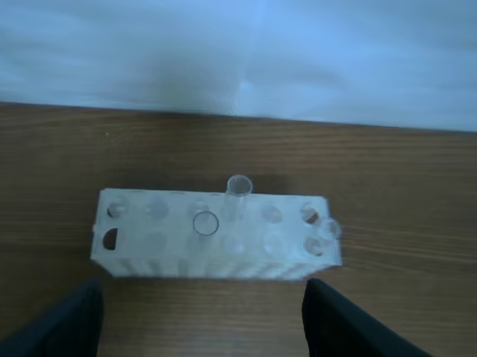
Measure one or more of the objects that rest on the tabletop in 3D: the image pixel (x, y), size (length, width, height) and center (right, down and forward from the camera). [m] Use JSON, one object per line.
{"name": "white test tube rack", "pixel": [137, 232], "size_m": [0.185, 0.056, 0.095], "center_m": [-0.021, 0.056, 0.279]}

